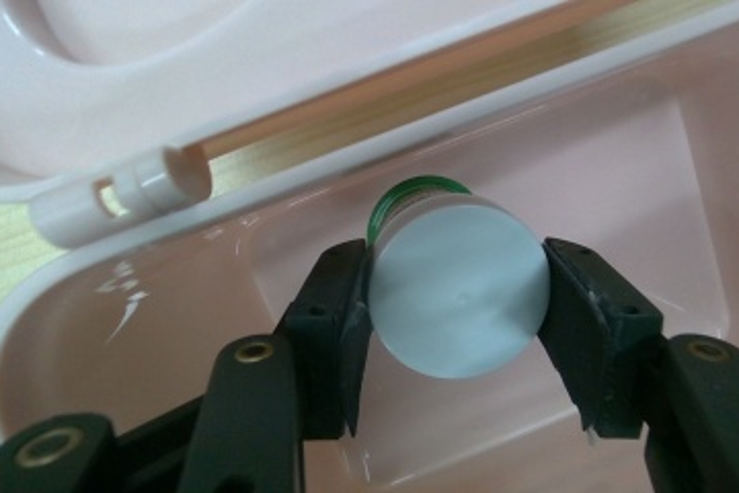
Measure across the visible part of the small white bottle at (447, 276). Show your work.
Physical size ≈ 3.8 cm
Opposite edges: (370, 276), (549, 276)
Size in pixels = 549 - 370 = 179 px
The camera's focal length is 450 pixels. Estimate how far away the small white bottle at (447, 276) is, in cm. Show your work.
Depth = focal length · physical size / size in pixels = 450 · 3.8 / 179 = 9.6 cm
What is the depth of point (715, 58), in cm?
17.7
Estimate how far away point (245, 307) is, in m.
0.18
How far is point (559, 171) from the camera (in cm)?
19.8
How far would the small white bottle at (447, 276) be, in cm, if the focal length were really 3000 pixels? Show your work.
Depth = focal length · physical size / size in pixels = 3000 · 3.8 / 179 = 63.7 cm
